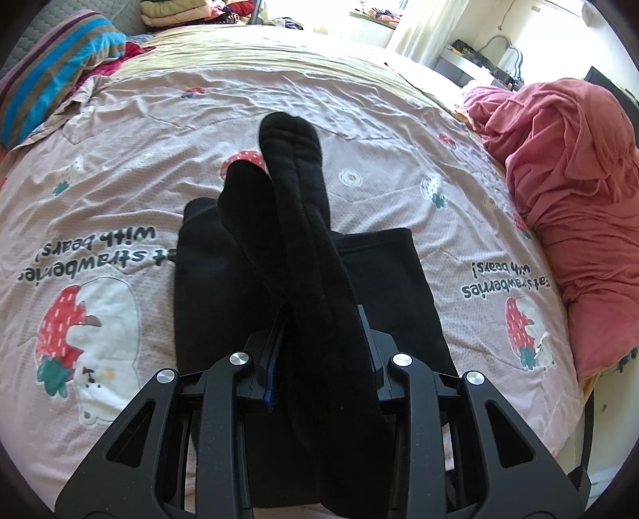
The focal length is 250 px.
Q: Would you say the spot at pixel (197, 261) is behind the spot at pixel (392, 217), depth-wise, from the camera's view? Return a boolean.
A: False
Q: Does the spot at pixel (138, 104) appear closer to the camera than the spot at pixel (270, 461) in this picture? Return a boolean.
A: False
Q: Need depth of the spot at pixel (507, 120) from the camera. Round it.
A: 19 inches.
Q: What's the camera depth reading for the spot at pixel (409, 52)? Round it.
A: 71 inches.
